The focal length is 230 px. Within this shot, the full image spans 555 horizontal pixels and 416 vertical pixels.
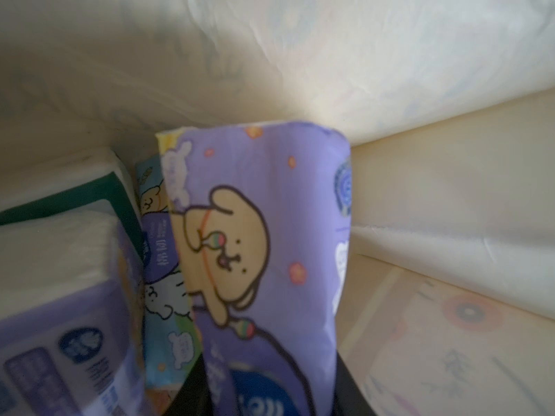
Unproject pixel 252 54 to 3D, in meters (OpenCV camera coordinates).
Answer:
(-0.009, -0.051, 0.082)

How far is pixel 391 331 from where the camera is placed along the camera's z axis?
15.2 cm

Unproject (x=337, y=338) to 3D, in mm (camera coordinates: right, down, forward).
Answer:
(43, 89, 170)

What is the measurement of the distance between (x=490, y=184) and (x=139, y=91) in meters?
0.157

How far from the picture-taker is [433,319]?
0.142 meters

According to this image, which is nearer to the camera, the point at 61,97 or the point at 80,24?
the point at 80,24

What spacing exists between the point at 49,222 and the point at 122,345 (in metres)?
0.059

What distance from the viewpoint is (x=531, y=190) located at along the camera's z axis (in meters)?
0.089

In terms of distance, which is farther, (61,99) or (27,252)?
(61,99)

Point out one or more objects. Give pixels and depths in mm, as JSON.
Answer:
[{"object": "green-white pack", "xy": [33, 187], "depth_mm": 102}, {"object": "blue pack", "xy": [159, 287], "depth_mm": 125}]

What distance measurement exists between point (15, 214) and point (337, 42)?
14.1cm

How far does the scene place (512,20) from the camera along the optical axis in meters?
0.064

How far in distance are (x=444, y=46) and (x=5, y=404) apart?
16.0 cm

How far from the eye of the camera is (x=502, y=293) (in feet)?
0.378

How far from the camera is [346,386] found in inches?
2.54

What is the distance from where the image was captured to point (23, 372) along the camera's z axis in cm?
6.6

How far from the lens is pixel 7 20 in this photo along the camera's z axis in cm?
7.6

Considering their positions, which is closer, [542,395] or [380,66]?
[380,66]
